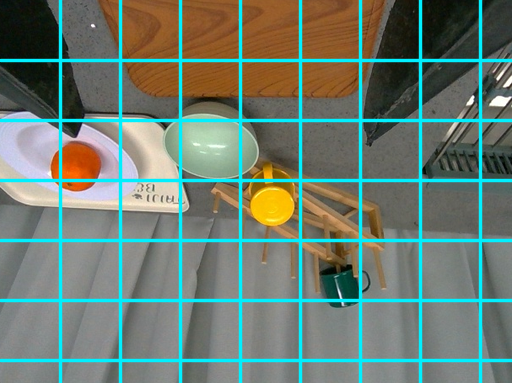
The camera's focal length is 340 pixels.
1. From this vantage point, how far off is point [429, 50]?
0.067 m.
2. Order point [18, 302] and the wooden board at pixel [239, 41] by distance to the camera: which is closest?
The wooden board at pixel [239, 41].
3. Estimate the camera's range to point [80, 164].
0.536 m.
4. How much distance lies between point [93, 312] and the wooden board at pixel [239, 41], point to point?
0.556 m.
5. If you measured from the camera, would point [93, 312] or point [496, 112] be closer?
Point [496, 112].
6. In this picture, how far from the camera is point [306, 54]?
0.396 m.
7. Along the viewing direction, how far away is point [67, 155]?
0.533 m.
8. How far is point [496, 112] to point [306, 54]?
0.371 m.
